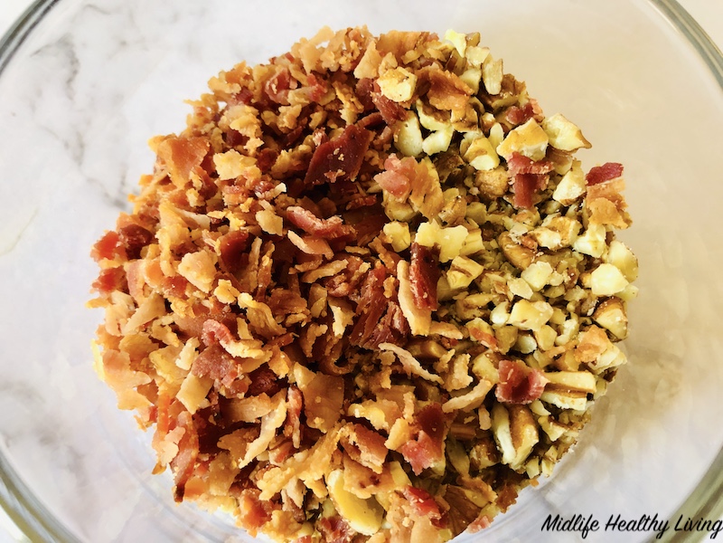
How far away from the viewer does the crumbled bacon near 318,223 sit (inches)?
It's 6.5 inches away.
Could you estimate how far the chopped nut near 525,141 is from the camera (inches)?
6.7 inches from the camera.
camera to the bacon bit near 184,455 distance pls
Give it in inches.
6.3 inches, roughly.
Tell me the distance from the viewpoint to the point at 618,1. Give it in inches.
Roughly 8.1 inches.
